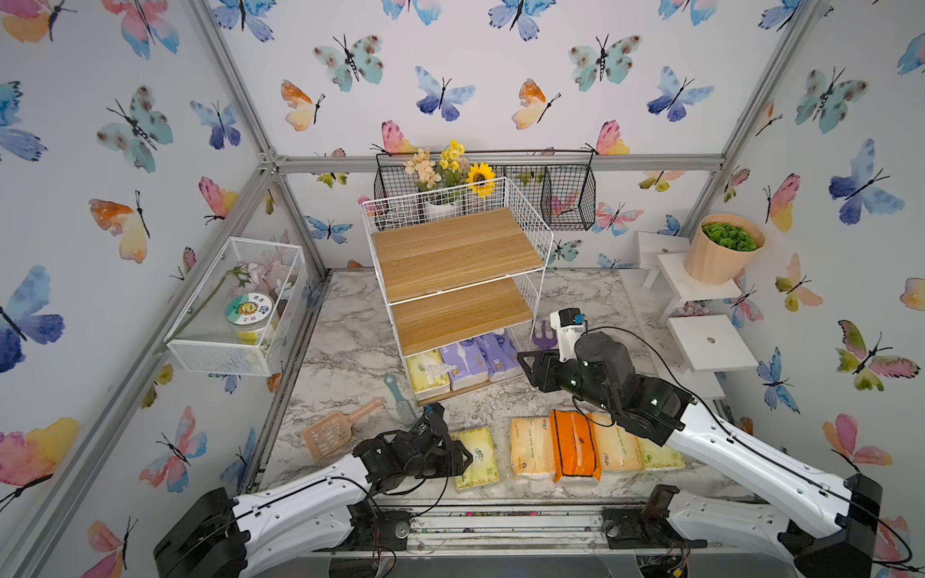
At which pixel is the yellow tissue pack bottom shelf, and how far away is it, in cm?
(429, 371), 90.9 cm
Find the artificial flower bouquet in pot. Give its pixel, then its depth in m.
(443, 177), 0.865 m
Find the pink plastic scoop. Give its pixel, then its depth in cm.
(333, 433), 88.8 cm
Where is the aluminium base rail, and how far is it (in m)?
(578, 532), 0.759 m
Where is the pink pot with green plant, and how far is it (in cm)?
(721, 248), 79.0 cm
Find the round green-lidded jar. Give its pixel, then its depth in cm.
(248, 313), 65.9 cm
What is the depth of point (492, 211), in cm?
77.8
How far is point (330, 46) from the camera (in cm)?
77.7
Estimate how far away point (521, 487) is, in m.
0.811
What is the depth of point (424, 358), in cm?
94.3
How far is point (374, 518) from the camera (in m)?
0.660
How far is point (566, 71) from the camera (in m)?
0.811
